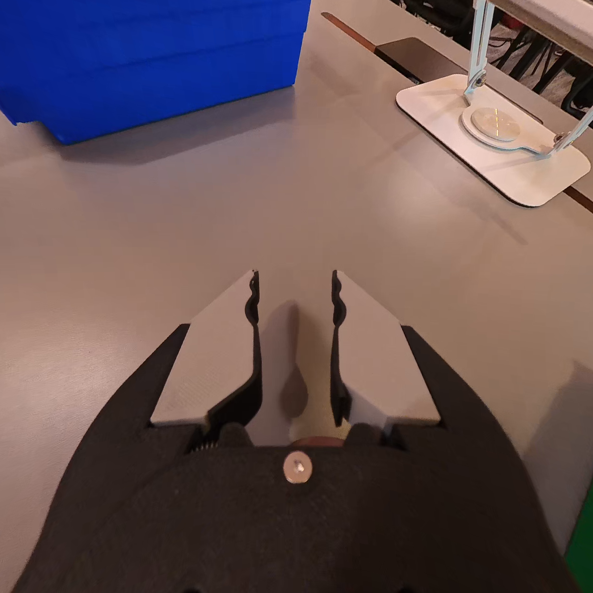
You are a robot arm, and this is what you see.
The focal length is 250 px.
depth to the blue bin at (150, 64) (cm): 21
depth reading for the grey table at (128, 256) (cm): 19
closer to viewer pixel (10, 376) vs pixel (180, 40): pixel (10, 376)
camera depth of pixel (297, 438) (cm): 16
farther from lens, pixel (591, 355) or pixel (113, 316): pixel (591, 355)
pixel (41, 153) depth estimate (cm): 22
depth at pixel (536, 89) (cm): 170
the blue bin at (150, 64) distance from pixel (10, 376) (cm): 26
